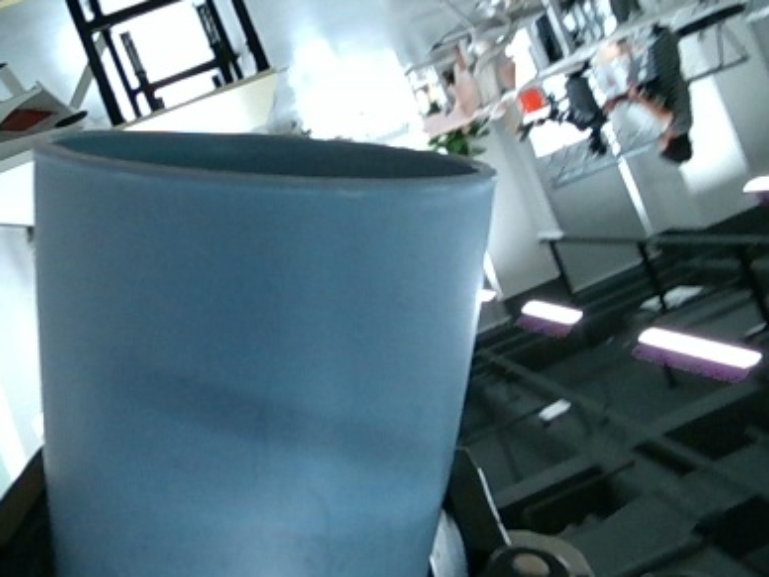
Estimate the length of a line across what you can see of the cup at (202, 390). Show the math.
Physical size ≈ 6.7 cm
Edge pixels: (42, 390), (464, 390)
Apparent size = 464 - 42 = 422 px
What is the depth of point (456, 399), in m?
0.124
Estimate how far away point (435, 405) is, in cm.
11.8
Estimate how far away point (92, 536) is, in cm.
11.8
